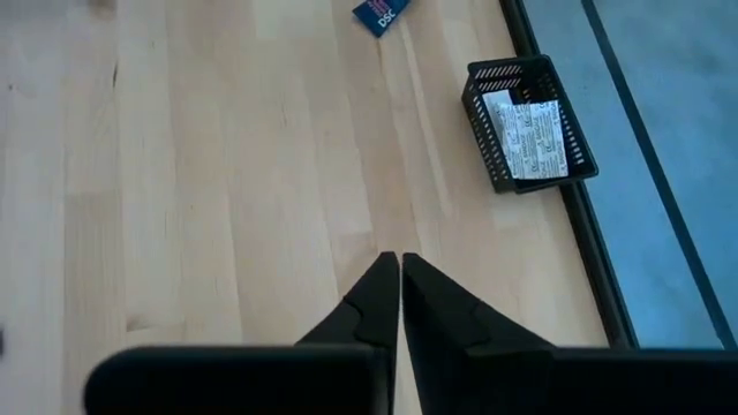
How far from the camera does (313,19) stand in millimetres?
448

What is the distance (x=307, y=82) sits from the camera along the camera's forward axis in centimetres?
42.2

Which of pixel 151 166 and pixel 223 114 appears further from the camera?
pixel 223 114

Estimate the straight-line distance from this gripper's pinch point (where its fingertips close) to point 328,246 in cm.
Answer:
27.3

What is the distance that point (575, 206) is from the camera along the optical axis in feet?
1.437

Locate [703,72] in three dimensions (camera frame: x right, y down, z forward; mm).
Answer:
(1695, -672, 1869)

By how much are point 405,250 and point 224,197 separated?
0.624ft

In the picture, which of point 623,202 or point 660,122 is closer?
point 623,202

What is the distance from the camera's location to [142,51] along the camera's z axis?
0.391 metres

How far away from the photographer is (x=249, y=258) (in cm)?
35.7

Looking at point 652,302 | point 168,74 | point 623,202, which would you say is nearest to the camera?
point 168,74

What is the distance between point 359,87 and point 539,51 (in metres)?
0.246

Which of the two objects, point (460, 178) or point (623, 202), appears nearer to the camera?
point (460, 178)

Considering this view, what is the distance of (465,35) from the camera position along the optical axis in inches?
19.26

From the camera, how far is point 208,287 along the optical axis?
343mm

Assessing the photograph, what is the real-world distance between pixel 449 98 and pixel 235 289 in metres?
0.324

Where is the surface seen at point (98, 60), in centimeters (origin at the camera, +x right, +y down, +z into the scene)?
(-27.4, -14.8, 37.9)

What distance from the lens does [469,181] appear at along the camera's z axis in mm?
431

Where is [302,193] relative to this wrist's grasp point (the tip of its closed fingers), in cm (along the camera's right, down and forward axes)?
(-7.7, -3.2, 27.7)

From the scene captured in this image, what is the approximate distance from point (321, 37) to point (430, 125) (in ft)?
0.545

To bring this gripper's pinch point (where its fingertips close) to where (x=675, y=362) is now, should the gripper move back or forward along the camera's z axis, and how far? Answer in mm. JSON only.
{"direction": "back", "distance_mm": 74}

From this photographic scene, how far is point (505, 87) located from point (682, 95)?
1.928 meters

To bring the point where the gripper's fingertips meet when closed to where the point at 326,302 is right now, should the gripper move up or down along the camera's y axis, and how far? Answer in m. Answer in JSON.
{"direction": "down", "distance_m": 0.075}

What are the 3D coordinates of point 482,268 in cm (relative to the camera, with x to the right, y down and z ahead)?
(12.5, 6.7, 40.5)

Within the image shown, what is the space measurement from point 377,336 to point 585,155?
0.436 metres

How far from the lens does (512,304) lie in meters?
0.400

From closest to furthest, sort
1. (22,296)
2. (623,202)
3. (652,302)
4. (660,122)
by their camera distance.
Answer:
(22,296)
(652,302)
(623,202)
(660,122)
